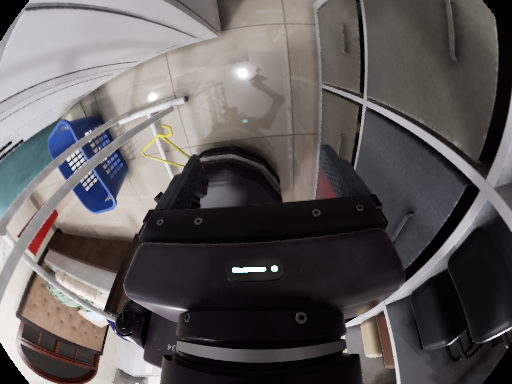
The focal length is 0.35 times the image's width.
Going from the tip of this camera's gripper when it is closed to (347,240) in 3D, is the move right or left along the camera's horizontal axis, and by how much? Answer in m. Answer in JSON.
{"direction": "right", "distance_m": 0.030}

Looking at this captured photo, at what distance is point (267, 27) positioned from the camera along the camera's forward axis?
1.639 feet

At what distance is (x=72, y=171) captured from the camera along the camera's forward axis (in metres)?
0.686

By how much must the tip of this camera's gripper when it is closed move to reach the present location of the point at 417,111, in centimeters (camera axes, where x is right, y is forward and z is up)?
(26.0, 2.5, 10.1)

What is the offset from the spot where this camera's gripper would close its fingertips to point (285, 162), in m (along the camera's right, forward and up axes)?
(0.149, 0.745, 0.122)

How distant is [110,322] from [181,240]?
1.929 m

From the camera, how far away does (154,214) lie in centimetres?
8.2

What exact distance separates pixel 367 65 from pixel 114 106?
1.103 m

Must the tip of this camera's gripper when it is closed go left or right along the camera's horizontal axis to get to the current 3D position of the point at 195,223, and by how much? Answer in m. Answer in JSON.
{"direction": "left", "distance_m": 0.030}

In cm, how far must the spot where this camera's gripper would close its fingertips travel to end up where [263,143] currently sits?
71.1

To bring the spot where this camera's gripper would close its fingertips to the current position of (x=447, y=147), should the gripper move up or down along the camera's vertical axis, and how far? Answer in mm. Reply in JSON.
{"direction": "up", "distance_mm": 32}

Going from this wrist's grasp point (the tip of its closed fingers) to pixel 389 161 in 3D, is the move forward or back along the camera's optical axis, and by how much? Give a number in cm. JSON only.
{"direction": "forward", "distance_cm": 13.6}

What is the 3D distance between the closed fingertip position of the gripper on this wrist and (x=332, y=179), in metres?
0.068

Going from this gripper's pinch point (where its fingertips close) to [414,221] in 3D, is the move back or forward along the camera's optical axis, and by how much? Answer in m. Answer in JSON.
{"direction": "forward", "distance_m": 0.066}

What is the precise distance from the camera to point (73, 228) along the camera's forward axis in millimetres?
1459

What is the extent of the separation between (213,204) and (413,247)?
697 millimetres

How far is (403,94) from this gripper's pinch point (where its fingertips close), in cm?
29.9

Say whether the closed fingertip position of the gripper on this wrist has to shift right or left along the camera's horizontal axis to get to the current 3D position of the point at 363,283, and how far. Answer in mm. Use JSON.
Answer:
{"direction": "right", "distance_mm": 30}

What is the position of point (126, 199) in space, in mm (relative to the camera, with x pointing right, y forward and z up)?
(-964, 1089, -56)

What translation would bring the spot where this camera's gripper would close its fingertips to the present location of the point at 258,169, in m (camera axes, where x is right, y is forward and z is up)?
(0.007, 0.558, 0.060)
